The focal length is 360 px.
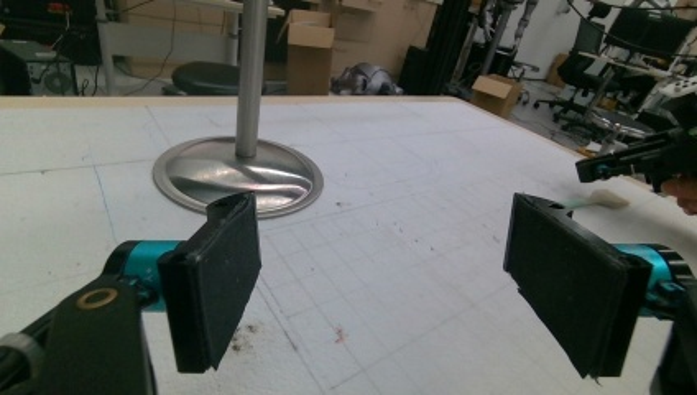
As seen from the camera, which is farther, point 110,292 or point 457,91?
point 457,91

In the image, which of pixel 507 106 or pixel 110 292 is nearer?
pixel 110 292

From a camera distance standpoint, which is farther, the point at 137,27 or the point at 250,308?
the point at 137,27

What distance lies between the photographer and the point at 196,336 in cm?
6.6

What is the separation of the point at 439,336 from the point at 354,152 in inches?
10.08

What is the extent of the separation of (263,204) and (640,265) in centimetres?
25.7

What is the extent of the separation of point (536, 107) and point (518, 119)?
0.73m

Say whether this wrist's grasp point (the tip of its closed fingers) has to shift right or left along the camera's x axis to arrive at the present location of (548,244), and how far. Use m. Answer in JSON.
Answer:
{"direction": "right", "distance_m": 0.039}

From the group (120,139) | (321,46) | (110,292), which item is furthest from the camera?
(321,46)

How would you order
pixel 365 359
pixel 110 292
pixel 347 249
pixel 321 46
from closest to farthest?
pixel 110 292 → pixel 365 359 → pixel 347 249 → pixel 321 46

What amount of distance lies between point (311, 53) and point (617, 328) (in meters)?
2.37

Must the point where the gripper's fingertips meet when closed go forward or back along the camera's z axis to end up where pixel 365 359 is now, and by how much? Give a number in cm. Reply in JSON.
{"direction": "forward", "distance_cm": 8.2}

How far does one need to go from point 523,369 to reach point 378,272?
106mm

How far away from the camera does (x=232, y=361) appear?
0.589 ft

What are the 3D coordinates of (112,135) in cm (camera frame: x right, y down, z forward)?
(-22.9, -6.0, 34.4)

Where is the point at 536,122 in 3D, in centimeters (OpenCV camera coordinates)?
(179.8, -71.7, 339.6)

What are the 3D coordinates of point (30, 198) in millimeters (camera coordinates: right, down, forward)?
(-223, 0, 248)

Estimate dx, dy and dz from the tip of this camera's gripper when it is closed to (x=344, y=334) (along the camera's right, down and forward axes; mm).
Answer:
(-12, 72, 93)

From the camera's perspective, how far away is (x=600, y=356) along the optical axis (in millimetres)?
69

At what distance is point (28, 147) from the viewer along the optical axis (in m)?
0.30

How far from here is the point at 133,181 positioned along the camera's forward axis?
0.946ft

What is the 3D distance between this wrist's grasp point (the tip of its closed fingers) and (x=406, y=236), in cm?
19.5

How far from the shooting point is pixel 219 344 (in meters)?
0.07

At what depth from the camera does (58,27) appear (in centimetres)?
206.6

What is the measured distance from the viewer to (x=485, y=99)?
2873 millimetres

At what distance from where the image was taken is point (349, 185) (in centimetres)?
35.6

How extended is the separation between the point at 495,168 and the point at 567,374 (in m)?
0.31
